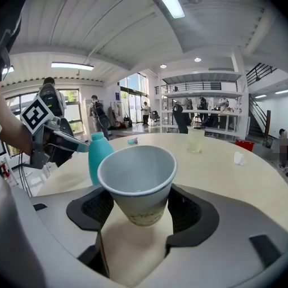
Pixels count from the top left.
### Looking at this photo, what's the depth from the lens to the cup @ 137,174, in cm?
10.6 centimeters

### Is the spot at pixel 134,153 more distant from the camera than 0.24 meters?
no

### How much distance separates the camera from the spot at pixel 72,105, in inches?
114.4 inches

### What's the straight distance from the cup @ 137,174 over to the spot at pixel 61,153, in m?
0.204 meters

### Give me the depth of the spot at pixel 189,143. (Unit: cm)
38.2 centimeters

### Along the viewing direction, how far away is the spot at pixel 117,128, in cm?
464.4 centimeters

